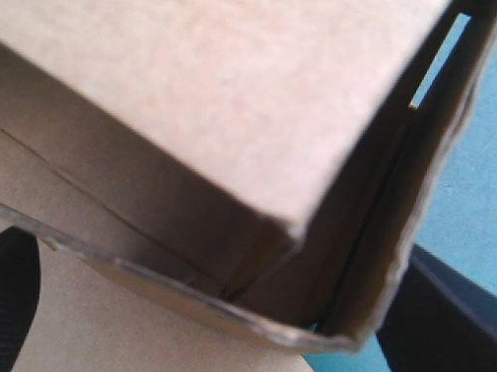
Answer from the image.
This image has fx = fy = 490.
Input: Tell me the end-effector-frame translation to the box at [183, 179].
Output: left: 0.4 in / down: 1.6 in / forward: 5.2 in
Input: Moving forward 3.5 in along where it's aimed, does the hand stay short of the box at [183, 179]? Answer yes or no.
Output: yes
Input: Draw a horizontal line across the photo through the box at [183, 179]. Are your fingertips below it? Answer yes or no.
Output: yes
